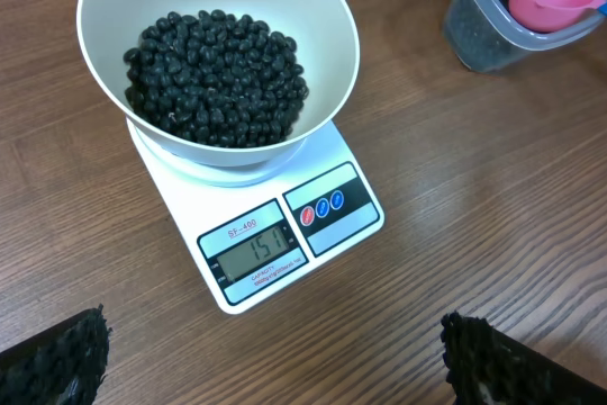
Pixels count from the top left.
Q1. Would a 600 millimetres advance of the TCP along its approach vector fall short of the round white smooth-sided bowl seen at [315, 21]? Answer yes or no.
A1. No

Q2. For alignment with the scale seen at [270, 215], what lateral step should the arm take? [mm]
A2. left: 11

Q3. Please check if the fingers are aligned to the round white smooth-sided bowl within 50 millimetres. Answer yes or no.
A3. No

Q4. Range to the scale? [mm] Digits only.
A4. 275

